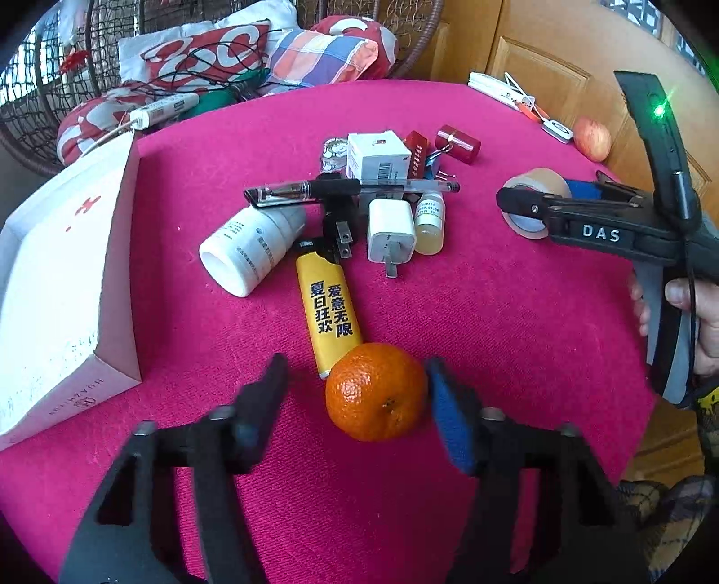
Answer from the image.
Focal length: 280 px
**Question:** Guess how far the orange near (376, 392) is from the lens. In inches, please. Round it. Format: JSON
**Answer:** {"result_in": 4}

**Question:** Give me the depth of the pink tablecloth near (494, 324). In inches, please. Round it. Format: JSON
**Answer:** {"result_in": 6}

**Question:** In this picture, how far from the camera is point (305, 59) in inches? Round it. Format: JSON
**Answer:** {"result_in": 16}

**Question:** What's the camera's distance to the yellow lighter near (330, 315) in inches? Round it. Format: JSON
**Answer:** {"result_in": 5}

